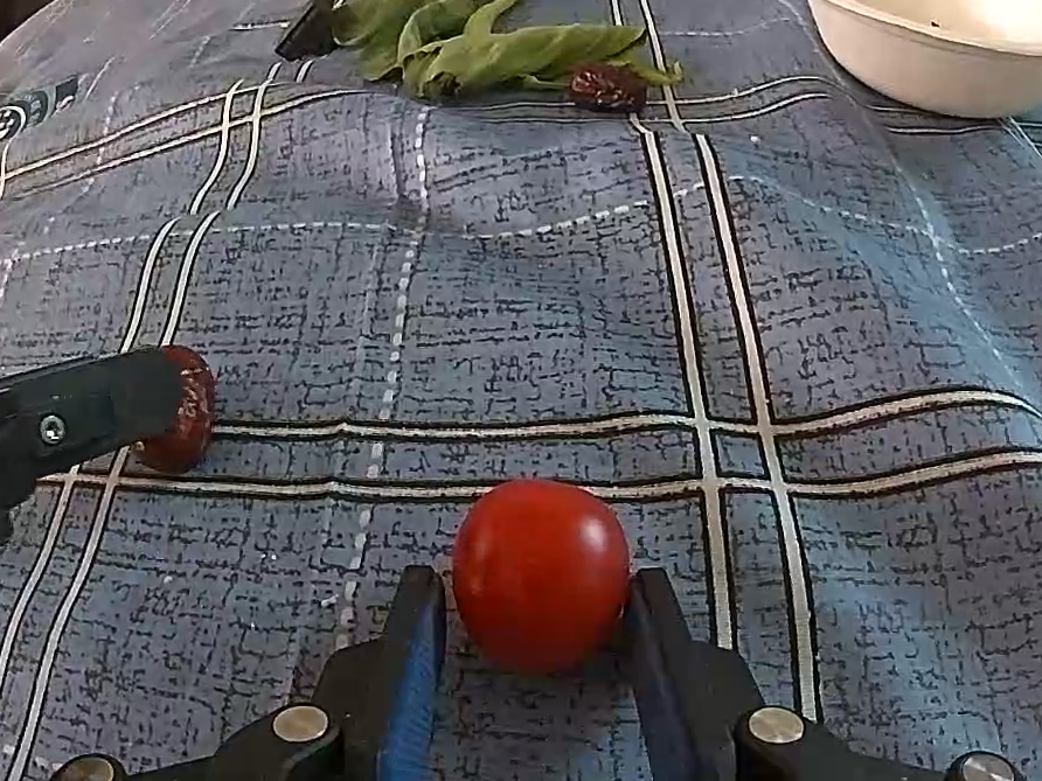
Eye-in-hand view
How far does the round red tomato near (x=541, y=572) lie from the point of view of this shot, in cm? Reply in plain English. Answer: The round red tomato near (x=541, y=572) sits 10.9 cm from the camera.
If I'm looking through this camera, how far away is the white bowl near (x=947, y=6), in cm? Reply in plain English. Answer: The camera is separated from the white bowl near (x=947, y=6) by 25.1 cm.
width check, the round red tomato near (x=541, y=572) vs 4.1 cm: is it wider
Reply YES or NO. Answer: NO.
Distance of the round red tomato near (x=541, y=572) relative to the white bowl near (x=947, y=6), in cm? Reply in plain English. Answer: distance from the white bowl near (x=947, y=6) to the round red tomato near (x=541, y=572) is roughly 31.7 cm
